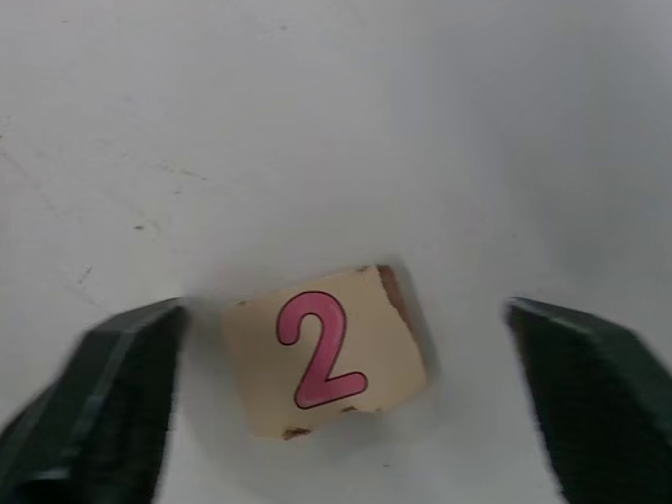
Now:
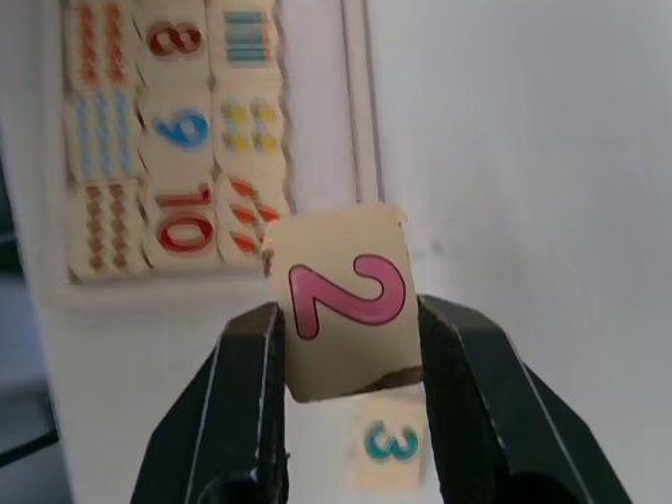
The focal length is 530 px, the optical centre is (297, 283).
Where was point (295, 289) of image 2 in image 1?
moved
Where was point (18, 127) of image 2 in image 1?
out of view
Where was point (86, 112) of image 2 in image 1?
out of view
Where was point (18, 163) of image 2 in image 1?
out of view
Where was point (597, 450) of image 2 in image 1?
on the gripper
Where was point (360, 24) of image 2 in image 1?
out of view
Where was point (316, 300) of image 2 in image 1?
moved
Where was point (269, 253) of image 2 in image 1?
moved
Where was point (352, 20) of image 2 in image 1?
out of view
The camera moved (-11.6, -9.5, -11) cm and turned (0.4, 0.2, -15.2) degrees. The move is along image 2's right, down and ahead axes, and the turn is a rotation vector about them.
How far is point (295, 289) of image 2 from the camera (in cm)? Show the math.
Same point in image 1: it moved, so can't triangulate
Estimated depth: about 9.8 cm
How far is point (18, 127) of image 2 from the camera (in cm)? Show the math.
Same point in image 1: out of view, so can't triangulate
Estimated depth: about 19.9 cm
